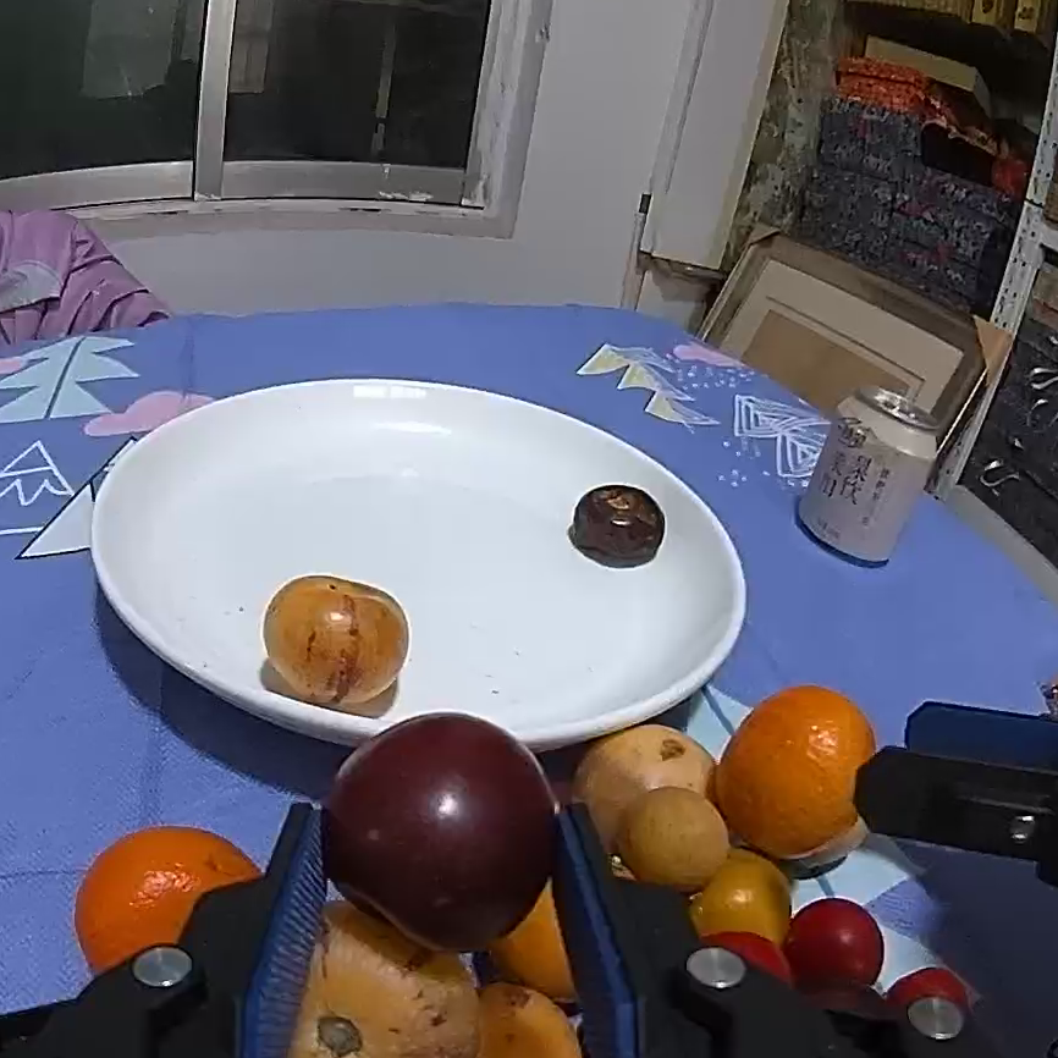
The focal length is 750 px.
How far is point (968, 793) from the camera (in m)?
0.117
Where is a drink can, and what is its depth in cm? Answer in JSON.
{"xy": [866, 486], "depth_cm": 35.6}
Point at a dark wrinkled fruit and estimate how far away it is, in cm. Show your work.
Pixel: (618, 525)
Opposite edges: (573, 515), (662, 537)
Apparent size = sqrt((662 - 573)^2 + (537 - 515)^2) = 92 px
Actual size ≈ 4.0 cm
Depth = focal length * actual size / apparent size = 750 * 4.0 / 92 = 32.6 cm
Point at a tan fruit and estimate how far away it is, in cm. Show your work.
Pixel: (334, 638)
Opposite edges: (260, 622), (404, 663)
Apparent size = sqrt((404 - 260)^2 + (663 - 622)^2) = 150 px
Actual size ≈ 4.4 cm
Depth = focal length * actual size / apparent size = 750 * 4.4 / 150 = 22.0 cm
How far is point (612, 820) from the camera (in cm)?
19.9
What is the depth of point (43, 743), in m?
0.218
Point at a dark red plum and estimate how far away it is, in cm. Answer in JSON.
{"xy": [440, 830], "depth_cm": 11.1}
